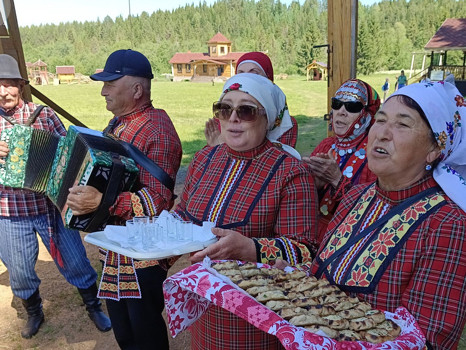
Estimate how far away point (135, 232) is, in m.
2.031
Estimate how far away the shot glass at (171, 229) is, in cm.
197.2
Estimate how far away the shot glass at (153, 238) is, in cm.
196.6
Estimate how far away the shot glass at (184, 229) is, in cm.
194.6
